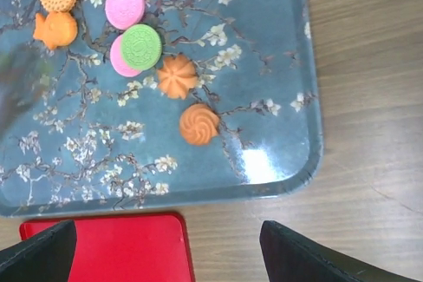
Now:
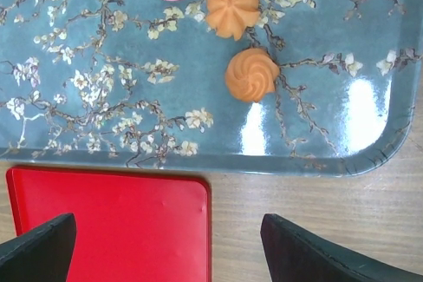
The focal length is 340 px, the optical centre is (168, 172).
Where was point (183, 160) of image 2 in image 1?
[158, 198]
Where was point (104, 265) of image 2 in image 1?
out of view
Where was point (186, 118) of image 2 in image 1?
[156, 164]
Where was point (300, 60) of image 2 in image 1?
[233, 108]
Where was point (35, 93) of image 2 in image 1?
[38, 158]
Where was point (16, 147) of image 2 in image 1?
[25, 205]
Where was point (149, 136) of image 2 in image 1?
[129, 182]
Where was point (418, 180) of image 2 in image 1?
[345, 192]
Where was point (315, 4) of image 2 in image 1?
[236, 66]
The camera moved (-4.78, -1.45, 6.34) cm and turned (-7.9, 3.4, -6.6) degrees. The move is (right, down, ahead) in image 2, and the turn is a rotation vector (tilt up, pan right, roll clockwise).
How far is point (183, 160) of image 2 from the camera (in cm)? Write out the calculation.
Match in image 1: (158, 198)
Lens distortion: small
With the camera's turn undone = (158, 198) rotated by (7.9, -3.4, 6.6) degrees = (138, 149)
Parallax in x = 138 - 183 = -45 px
Pixels from centre = 138 - 168 = -30 px
Depth = (focal length * move right - pixels from centre * move ahead) / parallax = (340 * (-4.78) - (-30) * 6.34) / (-45) = (-1625.2 - (-190.2)) / (-45) = -1435 / (-45) = 31.9 cm
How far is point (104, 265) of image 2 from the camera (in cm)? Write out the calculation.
Match in image 1: out of view, so can't triangulate
Estimated depth ~ 39.8 cm
